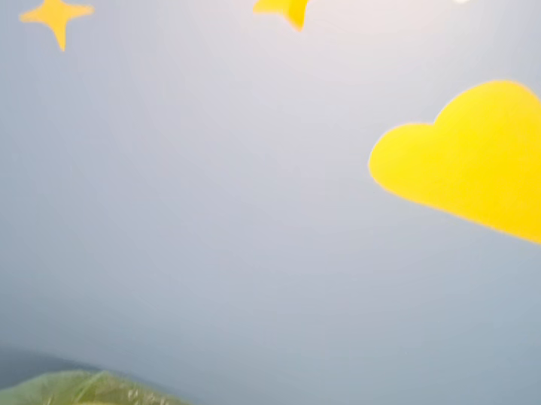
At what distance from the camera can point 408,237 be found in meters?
0.502

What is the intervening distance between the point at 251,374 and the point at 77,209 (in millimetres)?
237

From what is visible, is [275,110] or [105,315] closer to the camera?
[275,110]

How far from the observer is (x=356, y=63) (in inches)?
17.45

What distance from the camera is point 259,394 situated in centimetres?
53.7

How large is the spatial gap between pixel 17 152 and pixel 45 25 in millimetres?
106

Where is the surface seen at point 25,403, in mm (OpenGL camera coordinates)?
(-158, -120, -319)

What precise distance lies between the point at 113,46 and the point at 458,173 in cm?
33.1

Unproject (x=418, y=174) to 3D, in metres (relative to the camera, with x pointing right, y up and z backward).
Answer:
(0.137, 0.024, -0.482)

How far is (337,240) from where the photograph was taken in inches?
19.46

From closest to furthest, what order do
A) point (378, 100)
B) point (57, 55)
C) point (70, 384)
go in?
1. point (70, 384)
2. point (57, 55)
3. point (378, 100)

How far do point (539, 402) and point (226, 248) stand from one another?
1.277 feet

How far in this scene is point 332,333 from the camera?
52.6 cm

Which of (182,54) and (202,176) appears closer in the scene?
(182,54)

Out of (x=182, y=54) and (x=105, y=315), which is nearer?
(x=182, y=54)

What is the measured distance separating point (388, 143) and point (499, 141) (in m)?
0.104

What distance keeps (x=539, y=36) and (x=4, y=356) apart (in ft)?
1.871

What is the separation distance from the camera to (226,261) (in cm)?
48.8

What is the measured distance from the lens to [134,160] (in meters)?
0.447

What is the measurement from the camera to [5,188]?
442mm

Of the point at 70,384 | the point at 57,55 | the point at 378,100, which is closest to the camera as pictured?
the point at 70,384

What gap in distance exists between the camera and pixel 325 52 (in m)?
0.438

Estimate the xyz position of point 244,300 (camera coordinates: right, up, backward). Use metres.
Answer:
(-0.028, -0.092, -0.503)
